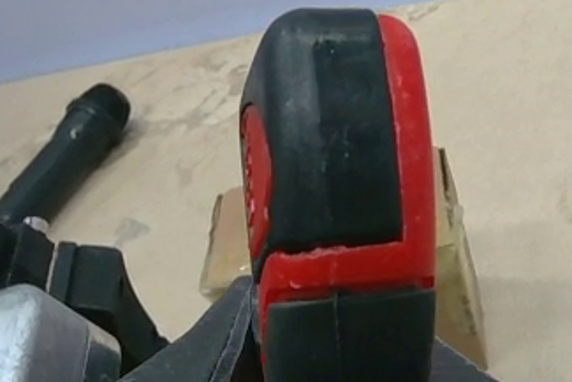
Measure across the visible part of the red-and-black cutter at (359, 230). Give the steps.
Actual span ~ 1.9 cm
Opposite edges: (250, 239), (434, 225)
Apparent span = sqrt((434 - 250)**2 + (239 - 225)**2) = 185 px
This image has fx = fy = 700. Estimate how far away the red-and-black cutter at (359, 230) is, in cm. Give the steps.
Distance = focal length * actual span / apparent span = 700 * 1.9 / 185 = 7.2 cm
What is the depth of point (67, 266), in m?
0.184
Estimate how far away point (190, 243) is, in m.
0.478
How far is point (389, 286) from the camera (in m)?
0.069
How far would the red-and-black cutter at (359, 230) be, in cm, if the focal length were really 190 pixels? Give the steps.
Distance = focal length * actual span / apparent span = 190 * 1.9 / 185 = 2.0 cm
